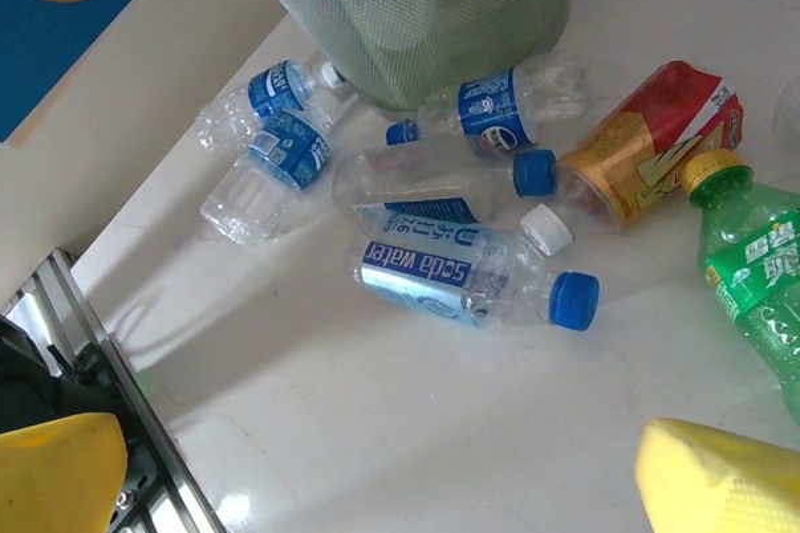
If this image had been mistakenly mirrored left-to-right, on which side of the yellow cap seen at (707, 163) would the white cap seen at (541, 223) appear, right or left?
Right.
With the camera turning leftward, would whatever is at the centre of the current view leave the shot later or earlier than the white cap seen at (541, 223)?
Later.
